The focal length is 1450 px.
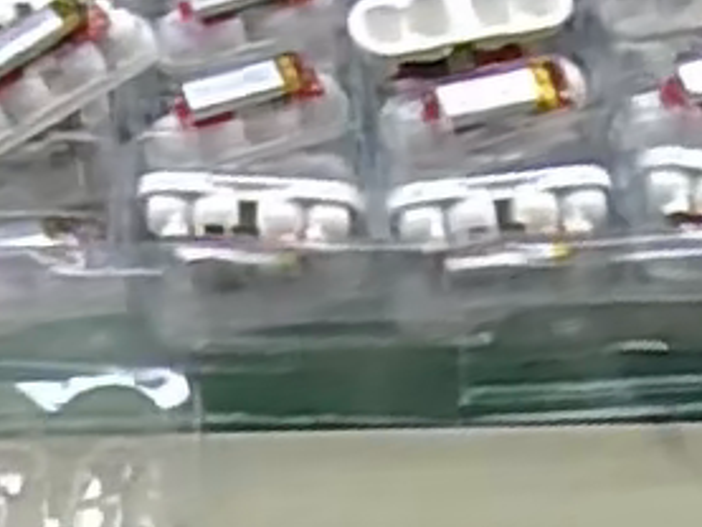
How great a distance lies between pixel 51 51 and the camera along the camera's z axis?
15.89 inches

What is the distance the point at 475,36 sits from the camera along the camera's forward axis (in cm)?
42.3

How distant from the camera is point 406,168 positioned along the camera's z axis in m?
0.443

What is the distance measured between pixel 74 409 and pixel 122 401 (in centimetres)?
1.3

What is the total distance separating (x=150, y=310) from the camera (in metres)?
0.425

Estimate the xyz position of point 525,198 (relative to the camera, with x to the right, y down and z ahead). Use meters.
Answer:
(0.049, -0.018, 0.414)

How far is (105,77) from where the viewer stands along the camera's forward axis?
415mm

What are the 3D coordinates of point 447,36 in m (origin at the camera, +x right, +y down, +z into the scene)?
(0.027, -0.065, 0.422)

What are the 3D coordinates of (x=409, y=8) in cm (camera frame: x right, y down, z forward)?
(1.7, -7.3, 42.1)

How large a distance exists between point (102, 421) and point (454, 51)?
151 millimetres

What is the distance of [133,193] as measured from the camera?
41.1cm

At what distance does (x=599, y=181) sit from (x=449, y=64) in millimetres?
56

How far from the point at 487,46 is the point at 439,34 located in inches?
0.67

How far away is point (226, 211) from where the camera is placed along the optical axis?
1.340 feet

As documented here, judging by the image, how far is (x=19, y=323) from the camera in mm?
420

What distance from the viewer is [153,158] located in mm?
433
